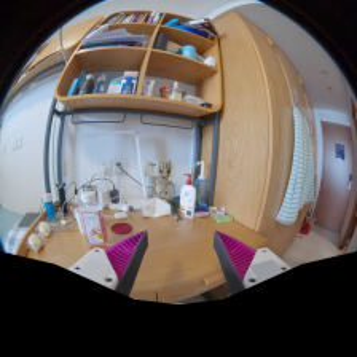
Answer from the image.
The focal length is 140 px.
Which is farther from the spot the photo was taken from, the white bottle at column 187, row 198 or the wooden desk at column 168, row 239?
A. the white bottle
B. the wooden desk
A. the white bottle
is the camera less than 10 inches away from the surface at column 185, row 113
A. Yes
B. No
B. No
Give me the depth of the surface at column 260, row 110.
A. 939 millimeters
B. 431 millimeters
B. 431 millimeters
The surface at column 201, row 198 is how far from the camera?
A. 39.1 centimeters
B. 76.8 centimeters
B. 76.8 centimeters
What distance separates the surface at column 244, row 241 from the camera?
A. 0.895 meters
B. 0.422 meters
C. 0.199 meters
B. 0.422 meters
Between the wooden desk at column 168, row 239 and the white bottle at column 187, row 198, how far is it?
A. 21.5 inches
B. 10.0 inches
B. 10.0 inches
